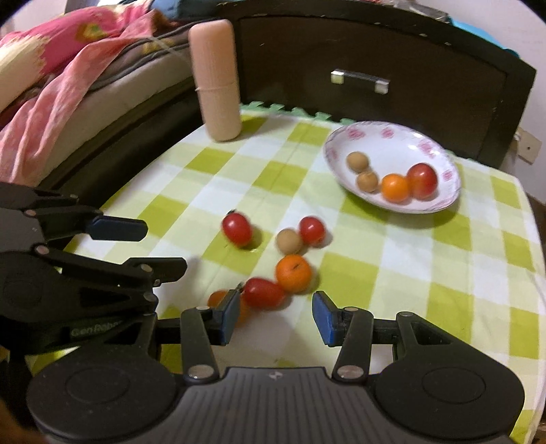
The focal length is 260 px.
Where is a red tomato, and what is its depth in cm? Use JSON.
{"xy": [235, 225], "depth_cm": 23.9}
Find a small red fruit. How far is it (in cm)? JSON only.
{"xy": [311, 227], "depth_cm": 24.0}
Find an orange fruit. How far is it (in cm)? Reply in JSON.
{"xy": [292, 270], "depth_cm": 20.8}
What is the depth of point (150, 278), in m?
0.127
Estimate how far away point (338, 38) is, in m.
0.296
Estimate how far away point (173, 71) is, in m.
0.341
